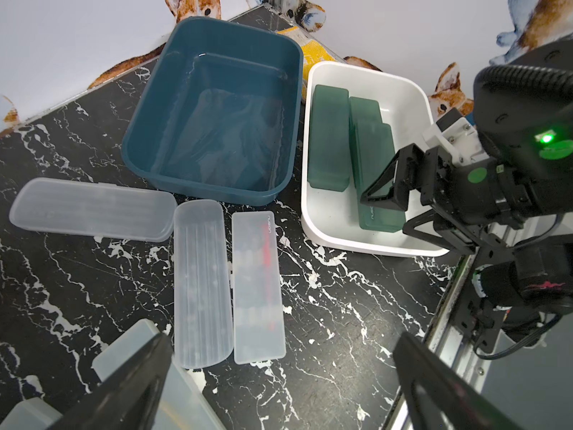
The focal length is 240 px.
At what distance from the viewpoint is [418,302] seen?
396 millimetres

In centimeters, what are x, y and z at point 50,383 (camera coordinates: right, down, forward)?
(-27.9, 18.6, 28.7)

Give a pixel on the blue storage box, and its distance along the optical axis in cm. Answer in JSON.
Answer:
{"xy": [210, 131], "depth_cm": 44.7}

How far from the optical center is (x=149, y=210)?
14.44 inches

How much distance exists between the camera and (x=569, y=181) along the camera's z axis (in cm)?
15.4

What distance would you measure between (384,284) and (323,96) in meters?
0.333

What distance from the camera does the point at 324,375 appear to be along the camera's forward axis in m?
0.338

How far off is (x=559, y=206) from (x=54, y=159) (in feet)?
2.009

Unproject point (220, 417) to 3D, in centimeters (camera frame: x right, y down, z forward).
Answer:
(-8.2, 23.4, 30.3)

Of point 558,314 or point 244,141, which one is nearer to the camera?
point 558,314

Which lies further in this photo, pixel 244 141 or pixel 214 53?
pixel 214 53

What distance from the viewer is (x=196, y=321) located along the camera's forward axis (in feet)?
1.062

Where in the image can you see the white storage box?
[370, 245]

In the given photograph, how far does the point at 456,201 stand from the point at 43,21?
61.2 centimetres

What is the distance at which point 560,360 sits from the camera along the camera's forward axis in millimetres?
395

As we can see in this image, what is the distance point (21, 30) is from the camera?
1.147 ft

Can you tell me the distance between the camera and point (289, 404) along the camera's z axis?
31.9 centimetres

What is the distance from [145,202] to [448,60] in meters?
0.652

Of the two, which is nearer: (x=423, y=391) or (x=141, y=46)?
(x=423, y=391)
